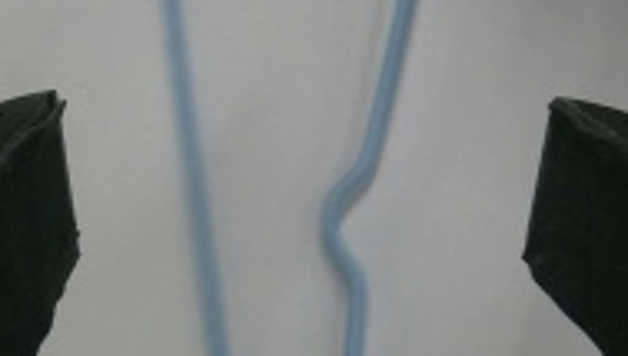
[request] Check which of the spot at pixel <220, 291> and the spot at pixel <383, 71> is farther from the camera.
(A) the spot at pixel <220, 291> (B) the spot at pixel <383, 71>
[reply] B
[request] I need the actual distance from the spot at pixel <460, 38> to the spot at pixel <387, 134>, not the on-screen one.
(A) 0.068 m (B) 0.106 m (C) 0.044 m
[reply] C
[request] How far from the camera would you say the spot at pixel <460, 38> is?
(A) 0.165 m (B) 0.115 m (C) 0.080 m (D) 0.238 m
[reply] D
[request] Find the distance between the spot at pixel <373, 134> and the camera.
(A) 0.865 m (B) 0.436 m (C) 0.220 m
[reply] C
[request] Estimate depth: the spot at pixel <387, 134>.
(A) 0.147 m (B) 0.220 m
[reply] B
